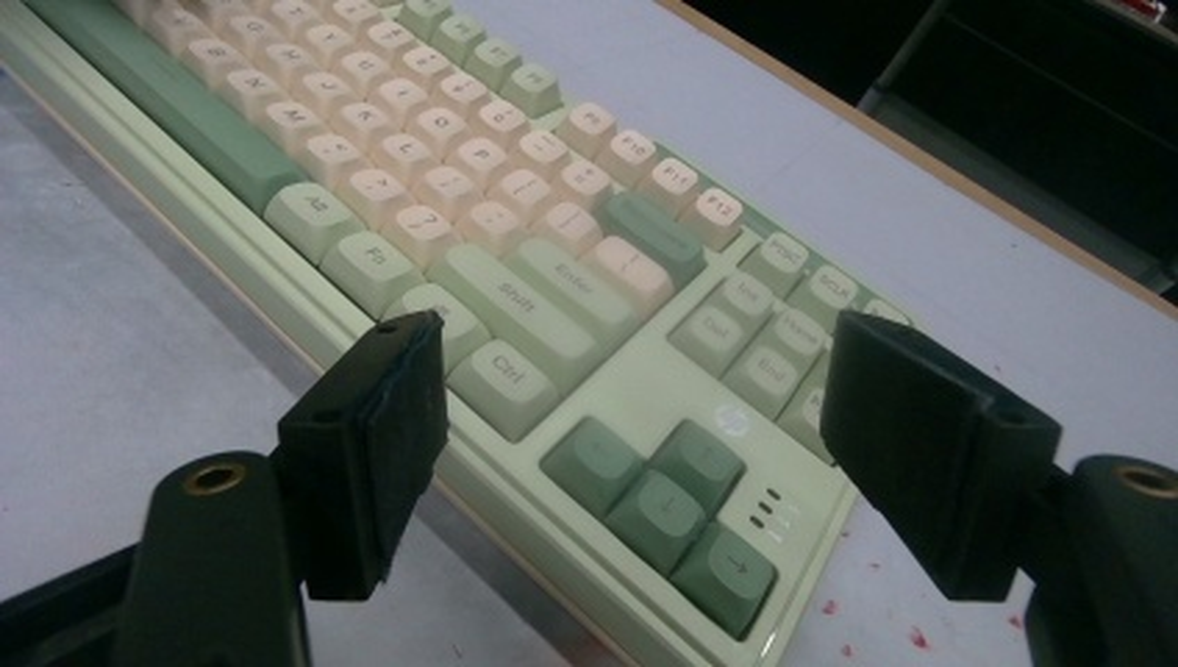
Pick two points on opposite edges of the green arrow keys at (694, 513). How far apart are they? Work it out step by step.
True size ≈ 5.4 cm
Opposite edges: (590, 419), (772, 583)
Size in the image = √((772 - 590)² + (583 - 419)²) = 245 px
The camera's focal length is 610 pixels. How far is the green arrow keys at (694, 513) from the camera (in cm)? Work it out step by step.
Depth = focal length · true size / size in the image = 610 · 5.4 / 245 = 13.4 cm
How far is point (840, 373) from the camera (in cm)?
9.5
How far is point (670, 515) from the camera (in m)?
0.13
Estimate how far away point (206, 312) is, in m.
0.16
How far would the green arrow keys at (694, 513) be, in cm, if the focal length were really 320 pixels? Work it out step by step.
Depth = focal length · true size / size in the image = 320 · 5.4 / 245 = 7.1 cm
